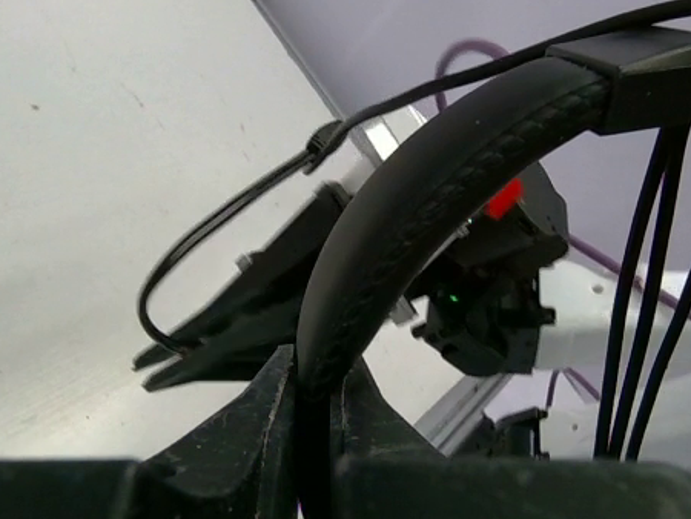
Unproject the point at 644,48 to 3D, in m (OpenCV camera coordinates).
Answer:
(0.048, -0.034, 0.099)

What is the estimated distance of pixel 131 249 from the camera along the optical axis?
1.886 feet

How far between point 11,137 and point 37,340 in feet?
0.664

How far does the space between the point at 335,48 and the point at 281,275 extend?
69.6 centimetres

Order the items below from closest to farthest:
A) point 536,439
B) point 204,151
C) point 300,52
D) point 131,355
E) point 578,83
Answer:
point 578,83 → point 131,355 → point 536,439 → point 204,151 → point 300,52

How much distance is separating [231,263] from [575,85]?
563 millimetres

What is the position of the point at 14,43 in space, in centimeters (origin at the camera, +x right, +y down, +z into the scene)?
(-33.3, -21.6, 61.2)

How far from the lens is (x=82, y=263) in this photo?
54.0cm

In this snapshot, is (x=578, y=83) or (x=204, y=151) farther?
(x=204, y=151)

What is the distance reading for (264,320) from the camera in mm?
289

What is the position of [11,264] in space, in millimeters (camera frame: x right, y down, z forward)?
(-281, 5, 503)

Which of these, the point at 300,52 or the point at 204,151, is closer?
the point at 204,151

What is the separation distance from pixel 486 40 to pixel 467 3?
51 millimetres

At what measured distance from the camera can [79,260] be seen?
53.9 cm

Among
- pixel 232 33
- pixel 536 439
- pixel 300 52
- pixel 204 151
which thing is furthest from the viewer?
pixel 300 52

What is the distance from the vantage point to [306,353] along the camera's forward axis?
111mm

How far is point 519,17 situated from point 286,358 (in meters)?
0.723

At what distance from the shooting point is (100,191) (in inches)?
23.13

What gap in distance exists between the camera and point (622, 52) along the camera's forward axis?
0.099 metres

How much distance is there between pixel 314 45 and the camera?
93.1 centimetres

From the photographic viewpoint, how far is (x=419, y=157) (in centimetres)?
10.3

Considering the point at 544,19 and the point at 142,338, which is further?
the point at 544,19

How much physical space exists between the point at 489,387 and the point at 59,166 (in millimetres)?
559
